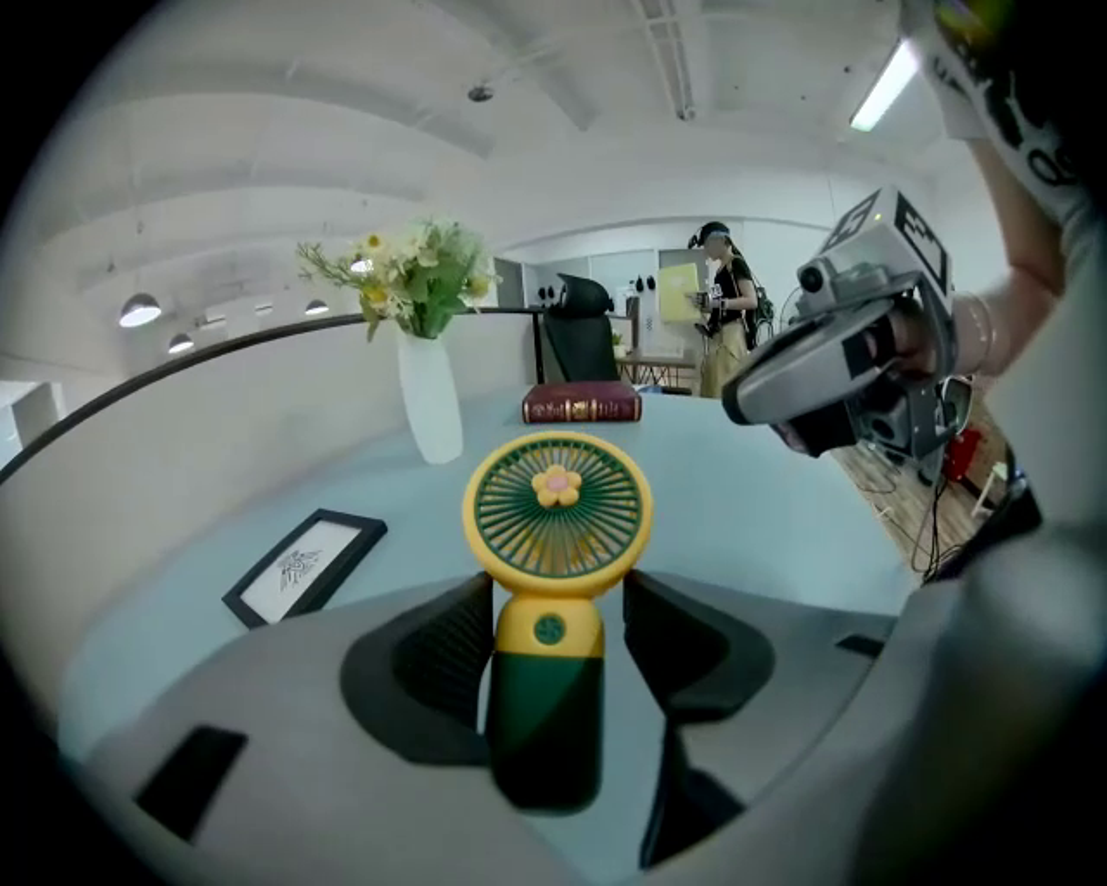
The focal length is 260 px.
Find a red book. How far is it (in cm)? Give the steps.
Position in the image: (566, 402)
Endpoints: (522, 403), (640, 401)
Size in pixels = √((640 − 522)² + (403 − 401)²) = 118 px
Actual size ≈ 21.8 cm
Distance from the camera = focal length × actual size / size in pixels = 260 × 21.8 / 118 = 48.0 cm
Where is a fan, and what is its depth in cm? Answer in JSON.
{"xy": [559, 506], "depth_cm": 9.6}
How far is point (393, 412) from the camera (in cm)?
52.5
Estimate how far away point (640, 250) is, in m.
3.717
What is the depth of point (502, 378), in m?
0.851
